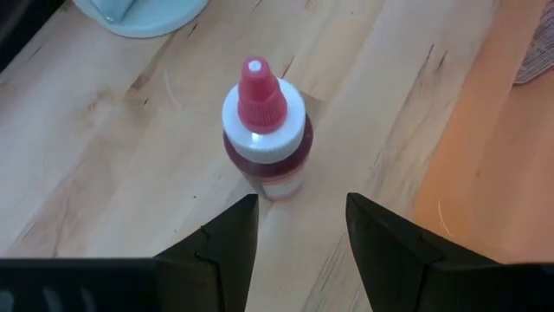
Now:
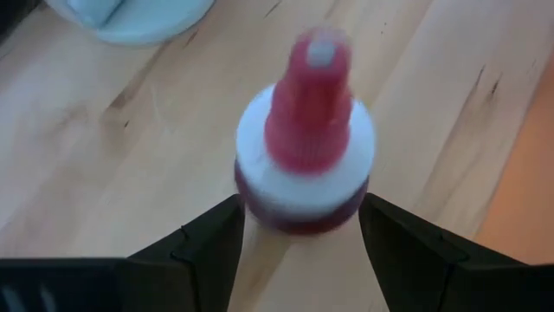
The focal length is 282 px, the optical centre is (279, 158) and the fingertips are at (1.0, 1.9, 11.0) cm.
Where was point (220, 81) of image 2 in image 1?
[219, 63]
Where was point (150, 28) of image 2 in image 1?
[158, 22]
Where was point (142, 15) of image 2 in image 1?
[150, 12]
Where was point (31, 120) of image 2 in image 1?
[66, 102]
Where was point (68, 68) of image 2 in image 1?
[93, 58]
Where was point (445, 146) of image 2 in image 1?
[401, 109]
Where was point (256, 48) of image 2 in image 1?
[246, 36]
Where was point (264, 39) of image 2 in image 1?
[252, 28]
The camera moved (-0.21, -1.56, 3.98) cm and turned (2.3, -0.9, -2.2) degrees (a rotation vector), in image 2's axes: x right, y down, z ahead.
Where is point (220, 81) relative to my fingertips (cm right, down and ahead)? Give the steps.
Same point in image 1: (219, 63)
Lens distortion: small
With the camera's turn undone = (219, 63) rotated by (-2.3, 0.9, 2.2) degrees = (228, 74)
Disparity in x = 228 - 220 = 8 px, too small to triangulate
Estimated depth ≈ 16.7 cm
Right of the camera = (x - centre x) · depth / focal length = (220 - 279) · 16.7 / 282 = -3.5 cm
Down from the camera = (y - centre y) · depth / focal length = (81 - 158) · 16.7 / 282 = -4.6 cm
From the fingertips = (right, down, depth) - fingertips = (-3.5, -4.6, 16.7) - (1.0, 1.9, 11.0) = (-4.5, -6.5, 5.7) cm
Between the fingers? no
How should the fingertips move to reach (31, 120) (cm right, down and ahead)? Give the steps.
Same point in image 1: (66, 102)
Lens distortion: small
With the camera's turn undone = (66, 102) rotated by (-2.3, 0.9, 2.2) degrees = (76, 106)
Disparity in x = 76 - 31 = 45 px
Pixels from centre = 76 - 279 = -203 px
Depth = (focal length · move right - pixels from centre · move ahead) / disparity = (282 · (-0.21) - (-203) · 3.98) / 45 = (-59.22 - (-807.94)) / 45 = 748.72 / 45 = 16.6 cm
Right of the camera ≈ -14.8 cm
Down from the camera ≈ -2.3 cm
From the fingertips = (right, down, depth) - fingertips = (-14.8, -2.3, 16.6) - (1.0, 1.9, 11.0) = (-15.8, -4.2, 5.6) cm
Between the fingers? no
